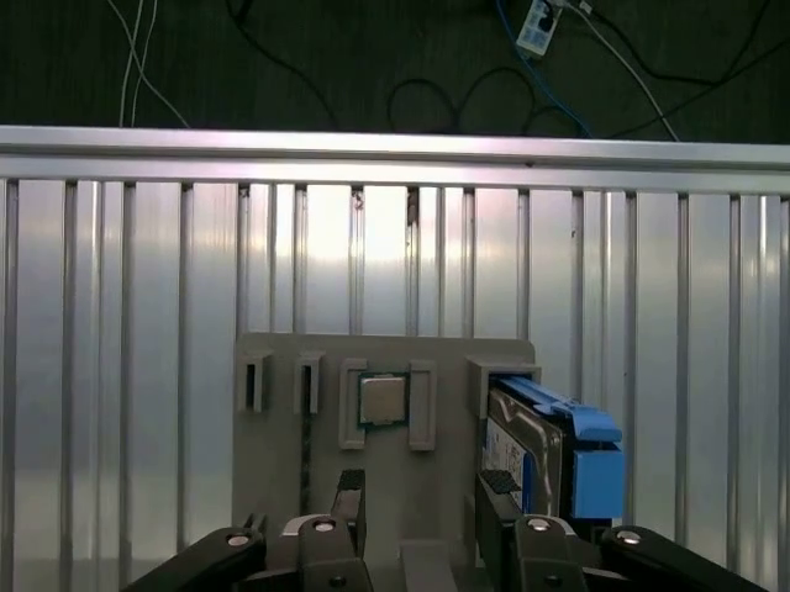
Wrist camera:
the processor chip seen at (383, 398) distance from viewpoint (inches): 13.0
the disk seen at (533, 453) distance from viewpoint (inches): 8.7
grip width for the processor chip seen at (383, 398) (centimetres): 3.0
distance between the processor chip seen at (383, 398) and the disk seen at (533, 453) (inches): 5.1
